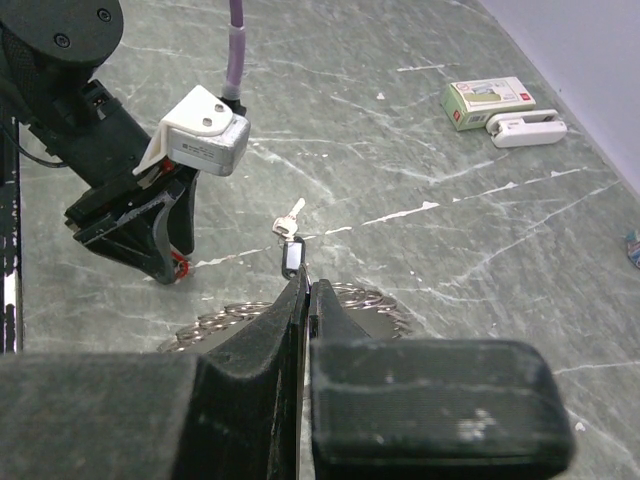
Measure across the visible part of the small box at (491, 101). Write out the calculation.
True size: about 12.0 cm
Opposite edges: (444, 108), (532, 96)
Size in the image = sqrt((532 - 444)^2 + (108 - 96)^2) = 89 px
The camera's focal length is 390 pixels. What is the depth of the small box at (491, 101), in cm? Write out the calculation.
Distance = focal length * true size / size in the image = 390 * 12.0 / 89 = 52.6 cm
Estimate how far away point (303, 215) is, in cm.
42.9
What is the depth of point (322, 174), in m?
0.459
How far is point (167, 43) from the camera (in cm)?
52.9
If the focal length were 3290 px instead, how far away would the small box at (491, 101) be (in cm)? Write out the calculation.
Distance = focal length * true size / size in the image = 3290 * 12.0 / 89 = 443.6 cm
